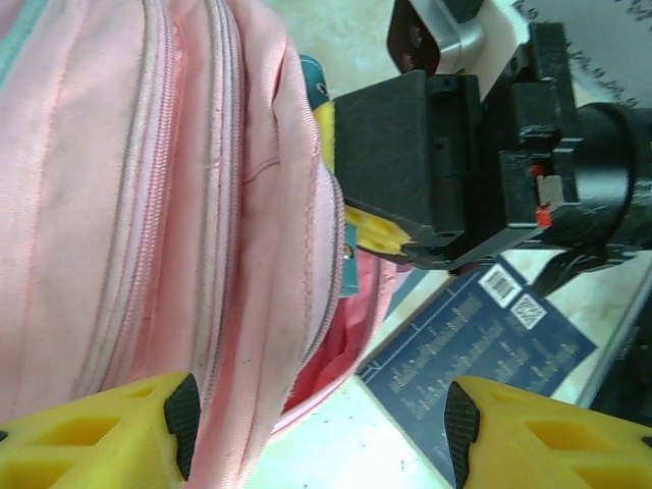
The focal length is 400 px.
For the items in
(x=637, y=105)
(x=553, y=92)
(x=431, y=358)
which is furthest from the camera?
(x=637, y=105)

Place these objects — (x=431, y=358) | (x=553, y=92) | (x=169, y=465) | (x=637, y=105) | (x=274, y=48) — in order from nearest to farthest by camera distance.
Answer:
1. (x=169, y=465)
2. (x=553, y=92)
3. (x=274, y=48)
4. (x=431, y=358)
5. (x=637, y=105)

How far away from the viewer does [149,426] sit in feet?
0.228

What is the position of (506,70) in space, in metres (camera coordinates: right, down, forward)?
(0.064, -0.060, 0.137)

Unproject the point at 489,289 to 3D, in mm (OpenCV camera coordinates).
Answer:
(160, 43, 380)

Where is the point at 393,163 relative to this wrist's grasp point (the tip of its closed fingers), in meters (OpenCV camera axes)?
(0.023, -0.062, 0.045)

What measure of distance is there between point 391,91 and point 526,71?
0.044 meters

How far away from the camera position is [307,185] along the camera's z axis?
0.119 m

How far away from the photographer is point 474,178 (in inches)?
5.48

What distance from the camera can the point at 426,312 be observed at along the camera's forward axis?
36.7 cm

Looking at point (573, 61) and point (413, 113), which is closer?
point (413, 113)

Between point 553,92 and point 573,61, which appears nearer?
point 553,92

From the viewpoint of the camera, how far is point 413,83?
0.473ft

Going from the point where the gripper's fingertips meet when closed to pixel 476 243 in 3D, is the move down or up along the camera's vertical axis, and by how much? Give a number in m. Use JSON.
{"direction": "up", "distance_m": 0.035}

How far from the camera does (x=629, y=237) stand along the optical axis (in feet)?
0.504

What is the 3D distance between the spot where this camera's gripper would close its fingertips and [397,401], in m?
0.272

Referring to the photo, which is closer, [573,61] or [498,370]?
[498,370]

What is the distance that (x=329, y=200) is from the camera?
122 millimetres

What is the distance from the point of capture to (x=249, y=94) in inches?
5.71

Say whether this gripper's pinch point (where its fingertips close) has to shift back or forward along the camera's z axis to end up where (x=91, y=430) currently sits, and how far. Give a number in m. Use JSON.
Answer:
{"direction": "back", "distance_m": 0.021}

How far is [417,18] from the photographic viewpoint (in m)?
0.177

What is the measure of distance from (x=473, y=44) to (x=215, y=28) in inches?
4.23

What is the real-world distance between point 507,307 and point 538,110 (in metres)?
0.298

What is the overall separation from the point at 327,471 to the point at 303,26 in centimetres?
42.8

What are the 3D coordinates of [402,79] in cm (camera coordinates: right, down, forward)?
(3.0, -6.0, 14.5)

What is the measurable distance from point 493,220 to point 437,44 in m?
0.090

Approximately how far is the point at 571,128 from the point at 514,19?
7.4 cm
